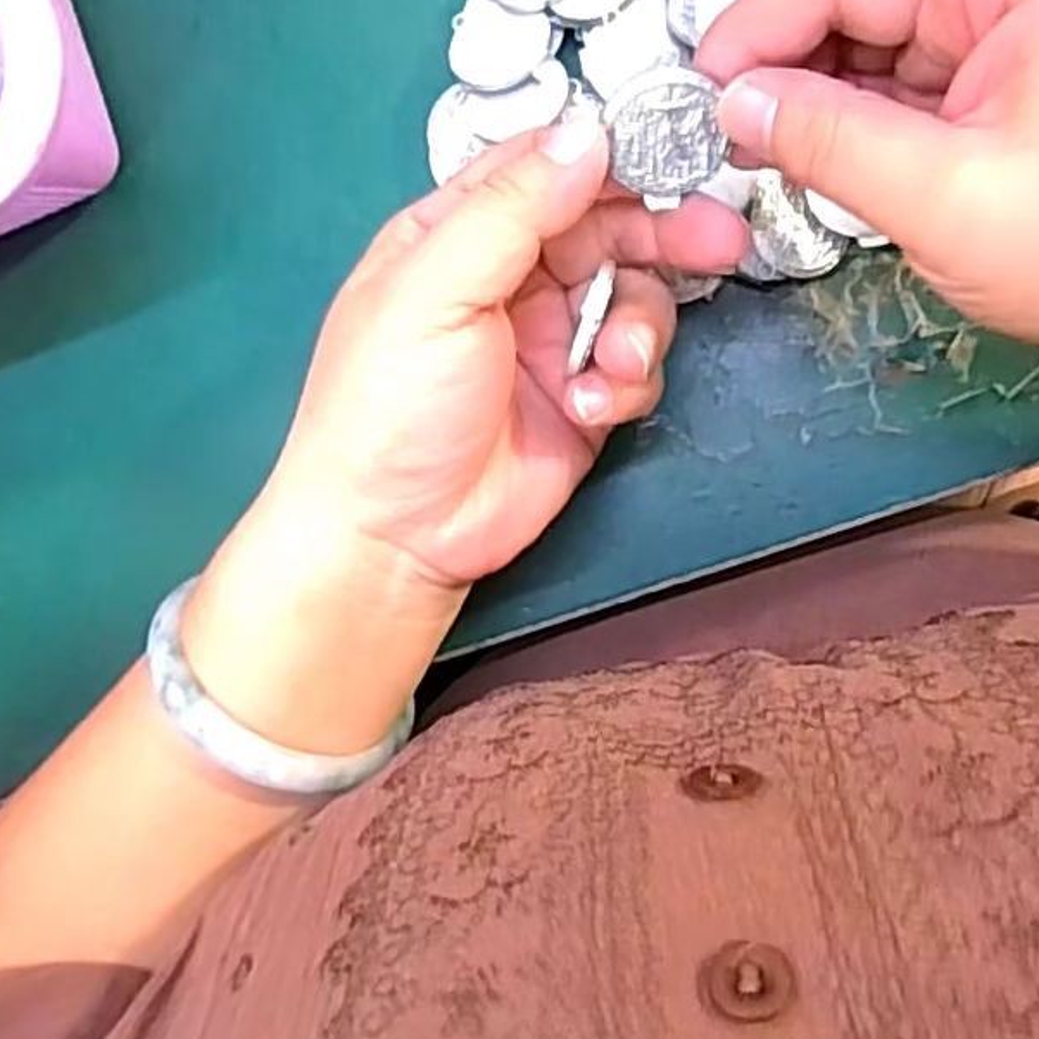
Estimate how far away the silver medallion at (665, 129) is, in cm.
22.0
